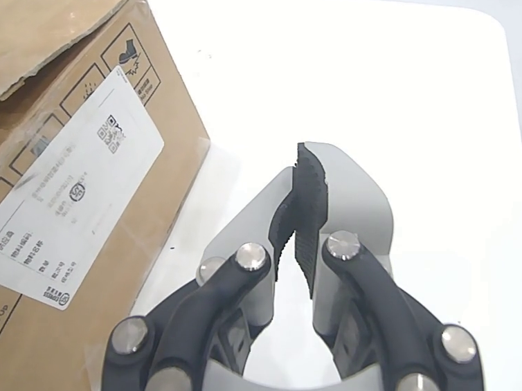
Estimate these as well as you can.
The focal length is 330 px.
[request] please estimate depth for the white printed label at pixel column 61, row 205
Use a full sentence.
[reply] The range from the camera to the white printed label at pixel column 61, row 205 is 17.6 centimeters.
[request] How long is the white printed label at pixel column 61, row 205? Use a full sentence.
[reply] The object referred to as the white printed label at pixel column 61, row 205 is roughly 12.8 centimeters long.
